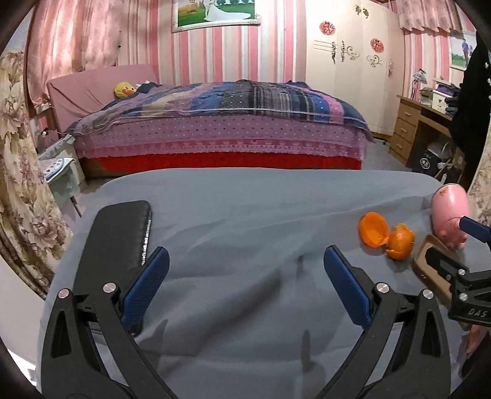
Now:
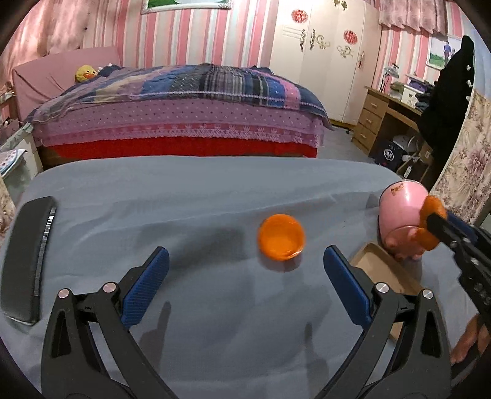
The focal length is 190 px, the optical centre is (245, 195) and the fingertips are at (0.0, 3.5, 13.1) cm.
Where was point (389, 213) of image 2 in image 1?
[440, 210]
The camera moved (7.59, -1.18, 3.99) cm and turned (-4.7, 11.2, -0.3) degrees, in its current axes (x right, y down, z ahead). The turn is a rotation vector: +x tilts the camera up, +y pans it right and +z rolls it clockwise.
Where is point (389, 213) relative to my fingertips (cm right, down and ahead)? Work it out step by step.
Same point in image 1: (440, 210)
Lens distortion: too large to triangulate
Depth by eye ≈ 16.7 cm
Right of the camera ≈ 16.1 cm
Down from the camera ≈ 2.0 cm
Offset = (right, down, depth) - fingertips = (16.1, 2.0, 16.7) - (0.0, 3.5, 13.1) = (16.1, -1.5, 3.6) cm
Between the fingers? no
